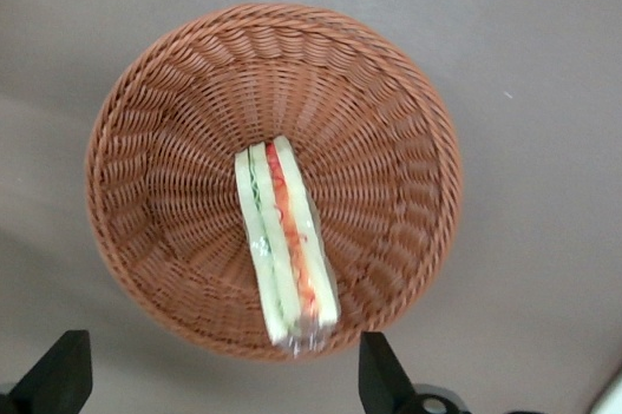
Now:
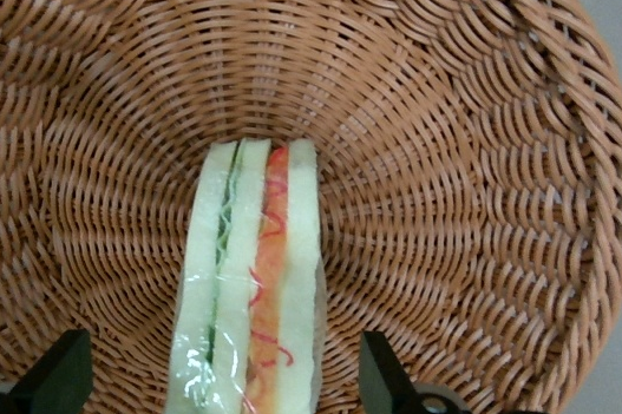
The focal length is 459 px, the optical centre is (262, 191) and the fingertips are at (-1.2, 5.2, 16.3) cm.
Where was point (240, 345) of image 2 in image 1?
[282, 240]
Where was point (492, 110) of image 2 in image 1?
[395, 123]
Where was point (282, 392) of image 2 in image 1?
[306, 253]
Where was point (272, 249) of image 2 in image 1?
[281, 193]
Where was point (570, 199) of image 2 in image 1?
[432, 169]
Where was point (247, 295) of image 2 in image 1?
[277, 217]
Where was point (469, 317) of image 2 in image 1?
[393, 237]
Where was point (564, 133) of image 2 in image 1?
[424, 137]
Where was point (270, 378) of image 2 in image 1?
[299, 249]
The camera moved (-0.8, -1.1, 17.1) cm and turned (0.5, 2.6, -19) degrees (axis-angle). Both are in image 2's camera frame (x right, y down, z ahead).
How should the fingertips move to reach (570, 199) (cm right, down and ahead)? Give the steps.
Match in image 1: (432, 169)
Lens distortion: small
Corrected for the turn = (432, 169) rotated by (-0.5, -2.6, 19) degrees = (406, 226)
Parallax in x = 406 - 570 = -164 px
Pixels from centre = 406 - 262 = 144 px
Depth = (focal length × move right - pixels from centre × move ahead) / parallax = (459 × (-0.8) - 144 × 17.1) / (-164) = (-367.2 - 2462.4) / (-164) = -2829.6 / (-164) = 17.3 cm
Right of the camera = (x - centre x) × depth / focal length = (570 - 262) × 17.3 / 459 = 11.6 cm
Down from the camera = (y - centre y) × depth / focal length = (199 - 191) × 17.3 / 459 = 0.3 cm
Offset = (right, down, depth) - fingertips = (11.6, 0.3, 17.3) - (-1.2, 5.2, 16.3) = (12.8, -4.9, 1.0) cm
Would closing now pinch that exact spot? no
